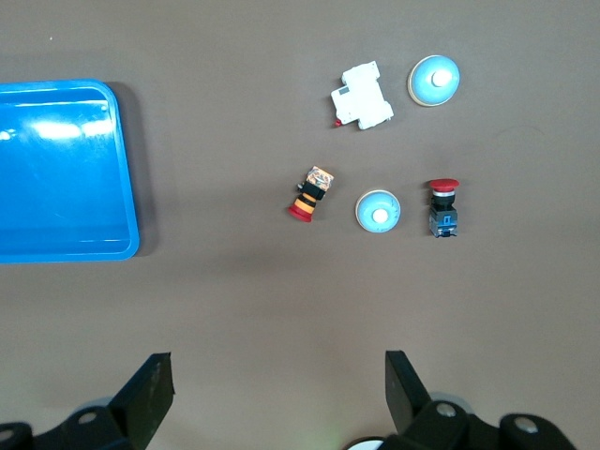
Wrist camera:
closer to camera (the spot at pixel (67, 385) vs the spot at pixel (315, 44)): The spot at pixel (315, 44).
closer to camera (the spot at pixel (561, 176) vs the spot at pixel (446, 352)): The spot at pixel (561, 176).
closer to camera (the spot at pixel (35, 375) vs the spot at pixel (515, 235)): The spot at pixel (515, 235).
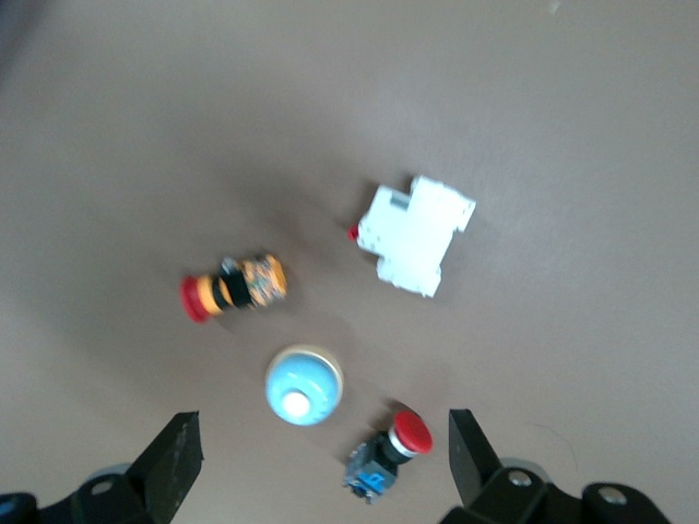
closer to camera (the spot at pixel (213, 105) vs the spot at pixel (62, 497)): The spot at pixel (213, 105).
closer to camera (the spot at pixel (561, 95) vs the spot at pixel (162, 271)): The spot at pixel (561, 95).
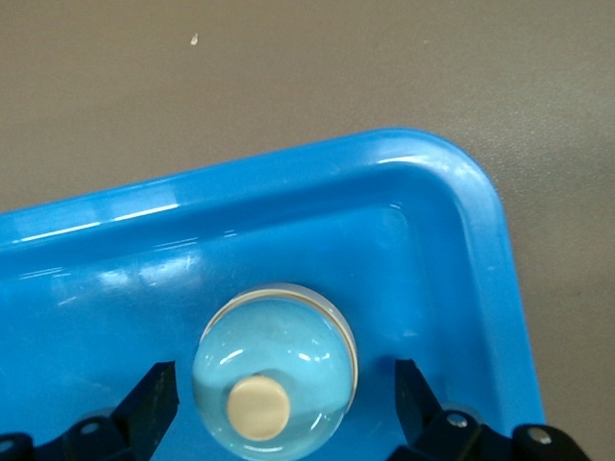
closer to camera (the spot at pixel (126, 38) vs the spot at pixel (108, 444)): The spot at pixel (108, 444).
closer to camera (the spot at pixel (576, 217) vs the spot at pixel (482, 280)): The spot at pixel (482, 280).
